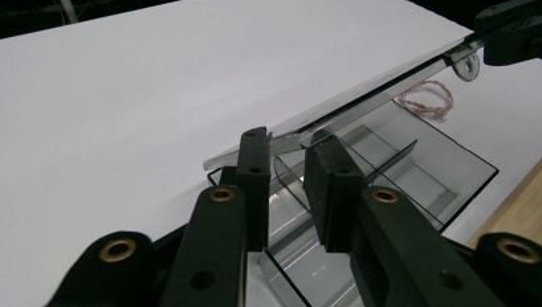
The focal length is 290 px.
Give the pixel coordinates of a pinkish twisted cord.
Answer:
(426, 97)

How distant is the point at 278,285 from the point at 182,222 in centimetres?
9.1

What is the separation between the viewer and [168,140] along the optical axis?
0.891 ft

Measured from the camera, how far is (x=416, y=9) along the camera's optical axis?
0.516 m

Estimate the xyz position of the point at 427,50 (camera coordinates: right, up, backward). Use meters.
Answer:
(0.228, 0.150, -0.420)

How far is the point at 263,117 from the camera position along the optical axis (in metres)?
0.303

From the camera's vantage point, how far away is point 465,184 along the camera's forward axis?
0.799 feet

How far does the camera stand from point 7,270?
7.42 inches

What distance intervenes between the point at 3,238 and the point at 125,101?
15.8 centimetres

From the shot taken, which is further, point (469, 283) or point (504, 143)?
point (504, 143)

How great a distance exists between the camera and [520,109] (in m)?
0.347

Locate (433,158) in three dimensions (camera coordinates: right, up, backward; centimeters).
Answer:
(14.5, -0.4, -25.6)

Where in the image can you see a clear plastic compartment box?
(411, 170)

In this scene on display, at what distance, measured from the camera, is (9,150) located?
25.0 cm

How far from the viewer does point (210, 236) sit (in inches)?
2.11

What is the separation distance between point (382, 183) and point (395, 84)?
0.142 meters

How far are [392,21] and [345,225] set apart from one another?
0.507m

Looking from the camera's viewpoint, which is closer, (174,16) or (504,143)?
(504,143)

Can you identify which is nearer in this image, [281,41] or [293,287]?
[293,287]
